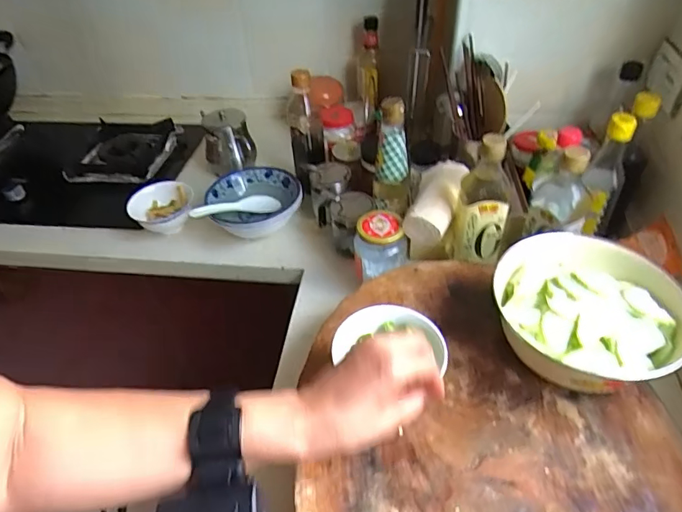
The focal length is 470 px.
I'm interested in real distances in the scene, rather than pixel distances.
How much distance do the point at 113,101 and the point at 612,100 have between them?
1177mm

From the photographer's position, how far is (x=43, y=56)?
1.22 meters

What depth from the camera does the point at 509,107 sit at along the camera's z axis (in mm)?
861

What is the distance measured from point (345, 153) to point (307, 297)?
0.32 meters

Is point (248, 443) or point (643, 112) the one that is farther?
point (643, 112)

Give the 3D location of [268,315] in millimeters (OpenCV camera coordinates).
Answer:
(-138, 112, 897)

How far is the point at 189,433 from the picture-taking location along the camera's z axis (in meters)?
0.33

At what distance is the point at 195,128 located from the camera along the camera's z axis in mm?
1212

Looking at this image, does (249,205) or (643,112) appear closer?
(643,112)

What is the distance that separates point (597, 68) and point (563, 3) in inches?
4.68

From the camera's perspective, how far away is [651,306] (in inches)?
21.25

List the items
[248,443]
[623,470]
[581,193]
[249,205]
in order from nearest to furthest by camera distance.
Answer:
[248,443] → [623,470] → [581,193] → [249,205]

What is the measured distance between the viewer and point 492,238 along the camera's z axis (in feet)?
2.36

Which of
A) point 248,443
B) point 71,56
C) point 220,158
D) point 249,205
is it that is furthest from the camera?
point 71,56

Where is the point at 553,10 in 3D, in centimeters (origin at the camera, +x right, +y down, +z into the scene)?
(34.3, -39.7, 76.8)

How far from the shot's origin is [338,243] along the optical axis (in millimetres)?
852

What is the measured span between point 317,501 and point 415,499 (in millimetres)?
94

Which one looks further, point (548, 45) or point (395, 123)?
point (548, 45)

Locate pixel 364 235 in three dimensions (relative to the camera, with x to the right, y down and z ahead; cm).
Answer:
(3.6, -3.1, 70.6)

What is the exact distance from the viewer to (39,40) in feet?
3.90

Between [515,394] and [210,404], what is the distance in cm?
34.7

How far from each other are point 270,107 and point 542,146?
2.363 ft

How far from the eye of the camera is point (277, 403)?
1.148 ft
